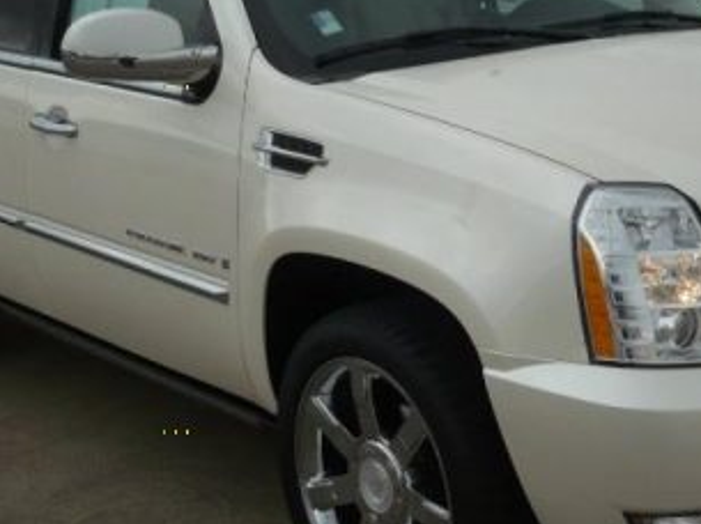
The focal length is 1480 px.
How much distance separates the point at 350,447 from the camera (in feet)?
11.2

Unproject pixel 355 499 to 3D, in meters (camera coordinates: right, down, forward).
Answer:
(0.01, 0.55, 3.47)

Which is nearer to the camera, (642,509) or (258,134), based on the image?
(642,509)

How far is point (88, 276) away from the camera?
433 centimetres

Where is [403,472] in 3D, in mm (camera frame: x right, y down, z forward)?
(117, 462, 3289)

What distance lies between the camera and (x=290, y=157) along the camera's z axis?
345 centimetres

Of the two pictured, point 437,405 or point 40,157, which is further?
point 40,157

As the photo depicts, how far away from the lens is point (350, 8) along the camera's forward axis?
12.4 feet

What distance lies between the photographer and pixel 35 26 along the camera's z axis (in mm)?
4587

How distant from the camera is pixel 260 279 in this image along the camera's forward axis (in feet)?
11.8

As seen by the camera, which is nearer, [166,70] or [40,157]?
[166,70]

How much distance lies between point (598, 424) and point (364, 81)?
1.11m

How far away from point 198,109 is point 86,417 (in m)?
1.75

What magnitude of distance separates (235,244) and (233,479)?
111cm

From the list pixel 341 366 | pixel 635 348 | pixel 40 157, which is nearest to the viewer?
pixel 635 348

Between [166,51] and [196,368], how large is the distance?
35.3 inches

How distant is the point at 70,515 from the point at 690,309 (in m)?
2.20

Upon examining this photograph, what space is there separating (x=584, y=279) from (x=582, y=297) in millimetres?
35

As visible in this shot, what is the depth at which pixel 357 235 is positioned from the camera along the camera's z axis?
3.21 metres

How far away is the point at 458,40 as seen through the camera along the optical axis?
3.79m

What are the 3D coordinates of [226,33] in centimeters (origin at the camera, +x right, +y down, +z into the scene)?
(-31, -58, 374)

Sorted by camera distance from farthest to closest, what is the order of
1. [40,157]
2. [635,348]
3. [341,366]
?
1. [40,157]
2. [341,366]
3. [635,348]

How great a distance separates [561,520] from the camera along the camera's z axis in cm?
293
